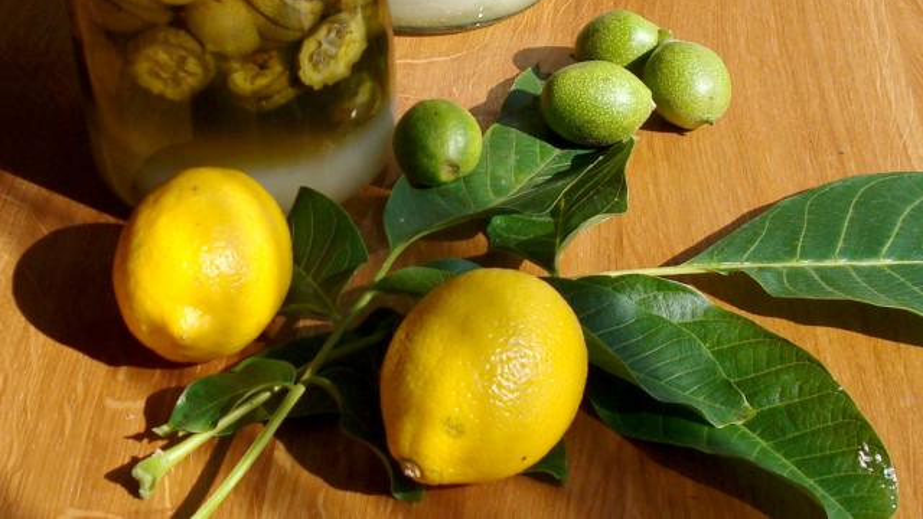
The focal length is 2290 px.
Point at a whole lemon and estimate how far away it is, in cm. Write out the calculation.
Location: (482, 378)
Edge pixels: (407, 473), (551, 287)
Apparent size = √((551 − 407)² + (473 − 287)²) = 235 px
Physical size ≈ 7.3 cm
Distance from the camera = focal length × physical size / apparent size = 2290 × 7.3 / 235 = 71.1 cm
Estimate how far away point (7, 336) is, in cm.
79.9
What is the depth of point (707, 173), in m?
0.866
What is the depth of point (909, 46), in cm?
92.7
